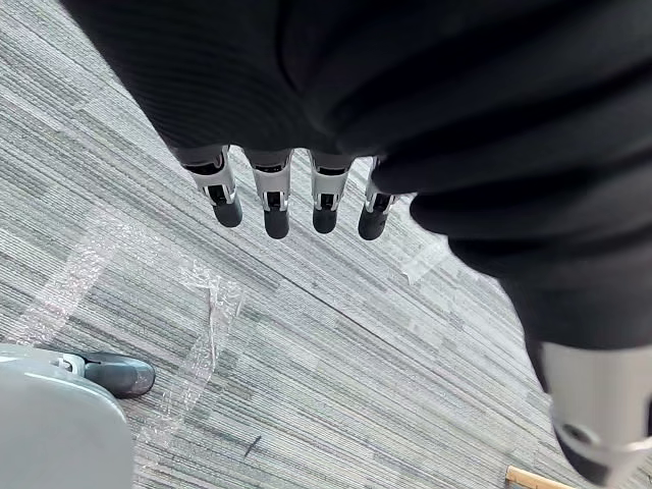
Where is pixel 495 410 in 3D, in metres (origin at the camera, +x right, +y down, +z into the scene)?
(0.420, 0.405, 0.797)

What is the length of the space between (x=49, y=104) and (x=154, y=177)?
0.183m

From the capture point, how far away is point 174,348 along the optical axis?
507mm

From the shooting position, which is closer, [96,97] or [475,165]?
[475,165]

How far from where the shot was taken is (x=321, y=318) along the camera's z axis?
0.617 meters

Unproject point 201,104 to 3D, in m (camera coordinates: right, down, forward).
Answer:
(-0.034, -0.039, 0.080)

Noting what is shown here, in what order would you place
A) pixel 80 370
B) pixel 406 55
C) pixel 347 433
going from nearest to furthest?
pixel 406 55 → pixel 80 370 → pixel 347 433

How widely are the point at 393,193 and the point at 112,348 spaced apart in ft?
1.811

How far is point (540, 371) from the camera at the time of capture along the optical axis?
3.46 inches

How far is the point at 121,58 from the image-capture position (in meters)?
0.069

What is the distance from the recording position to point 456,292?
2.555 feet

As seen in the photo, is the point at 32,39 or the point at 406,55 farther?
the point at 32,39

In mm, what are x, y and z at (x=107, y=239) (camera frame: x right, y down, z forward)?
(-355, -21, 486)

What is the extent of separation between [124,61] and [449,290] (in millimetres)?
789

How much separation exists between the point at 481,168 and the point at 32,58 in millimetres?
715

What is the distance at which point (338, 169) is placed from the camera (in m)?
0.149

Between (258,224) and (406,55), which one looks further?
(258,224)

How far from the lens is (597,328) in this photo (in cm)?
6.9

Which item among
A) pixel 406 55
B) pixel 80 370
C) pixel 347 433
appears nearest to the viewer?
pixel 406 55

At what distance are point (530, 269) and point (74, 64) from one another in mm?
708

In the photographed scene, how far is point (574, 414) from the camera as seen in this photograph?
0.087m

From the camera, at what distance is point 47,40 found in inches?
19.20

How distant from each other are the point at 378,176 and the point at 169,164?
1.836 feet
